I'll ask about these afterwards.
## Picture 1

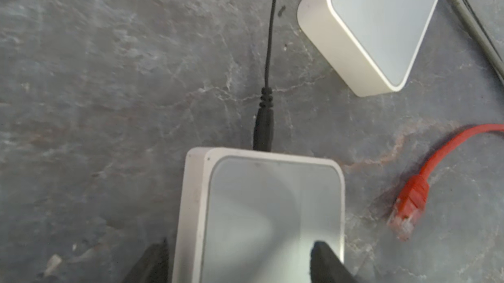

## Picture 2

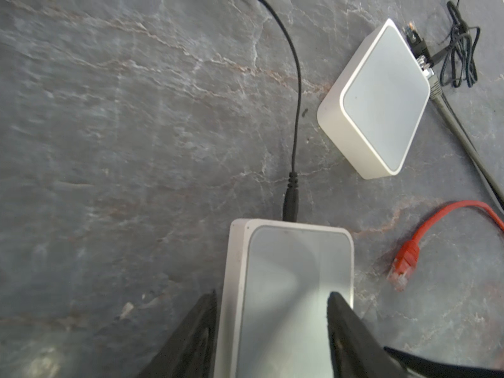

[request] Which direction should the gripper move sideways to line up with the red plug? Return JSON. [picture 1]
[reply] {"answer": "right"}
